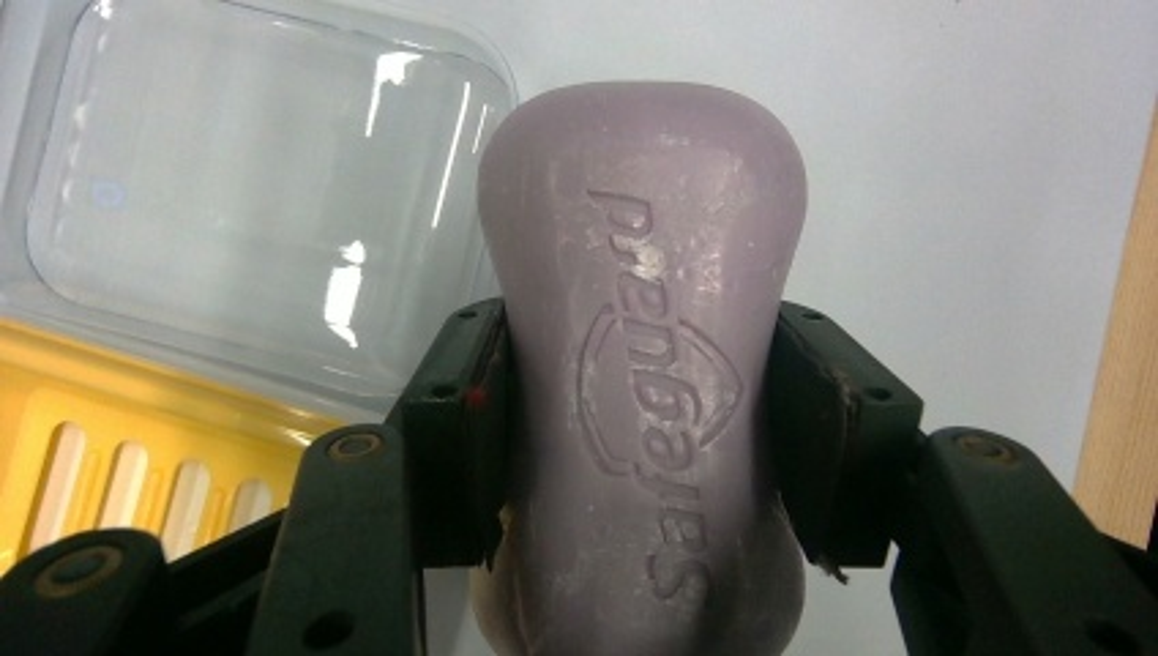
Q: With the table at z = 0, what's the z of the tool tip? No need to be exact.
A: 5 centimeters
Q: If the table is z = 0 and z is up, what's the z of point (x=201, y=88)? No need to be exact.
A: 0 centimeters
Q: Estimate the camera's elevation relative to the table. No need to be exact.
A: 16 centimeters
